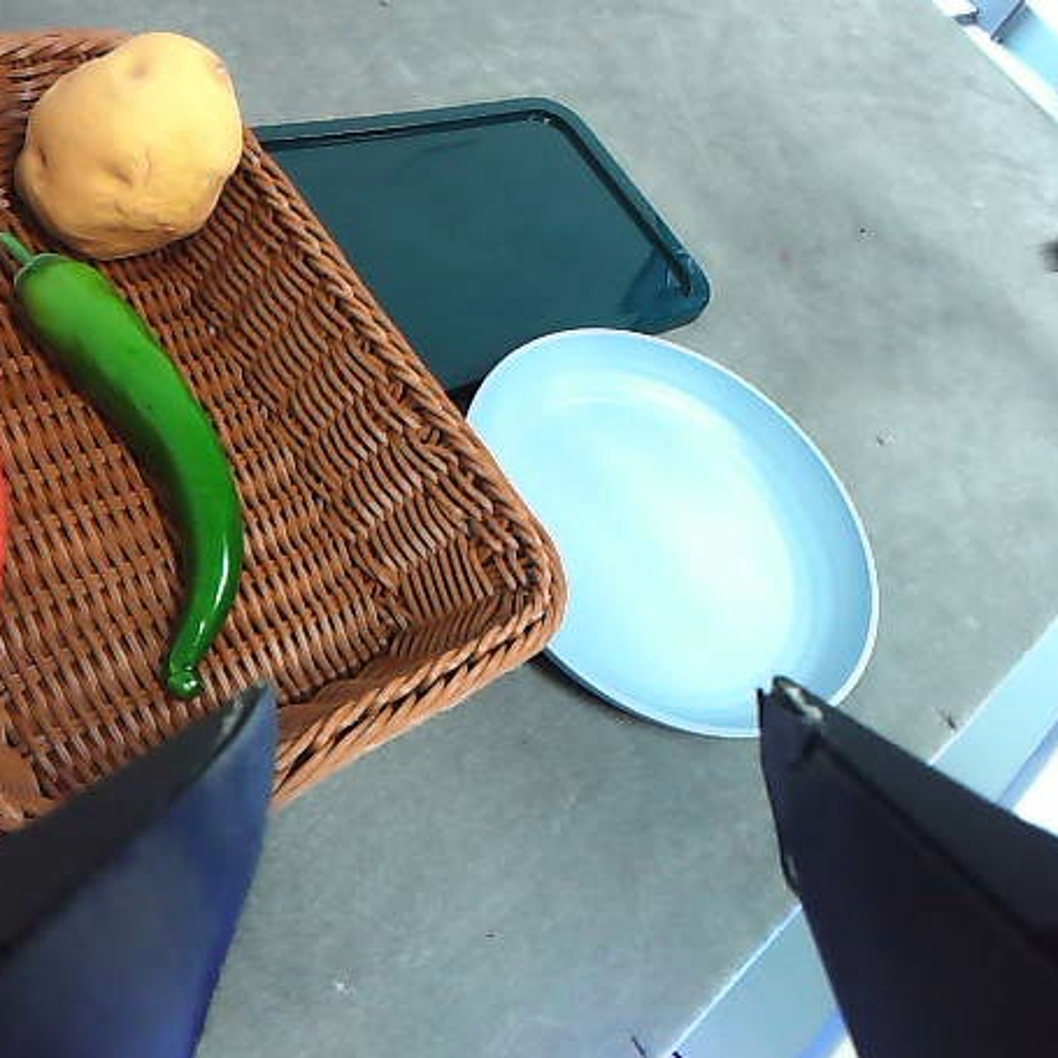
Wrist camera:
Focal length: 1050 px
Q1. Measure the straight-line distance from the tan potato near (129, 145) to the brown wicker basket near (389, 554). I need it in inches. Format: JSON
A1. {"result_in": 6.5}

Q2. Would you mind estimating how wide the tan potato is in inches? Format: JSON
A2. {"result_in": 3.3}

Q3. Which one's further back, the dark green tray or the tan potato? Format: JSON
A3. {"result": "dark green tray"}

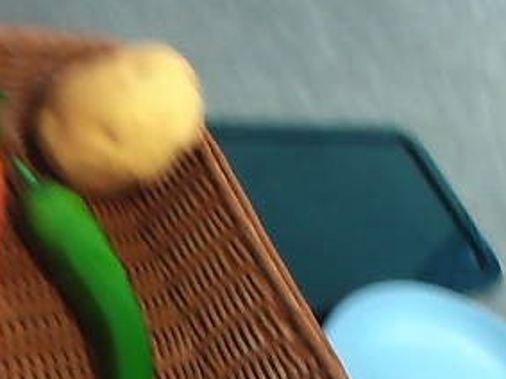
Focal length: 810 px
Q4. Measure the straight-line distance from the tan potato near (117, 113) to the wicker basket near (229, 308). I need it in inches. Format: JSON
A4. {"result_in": 4.3}

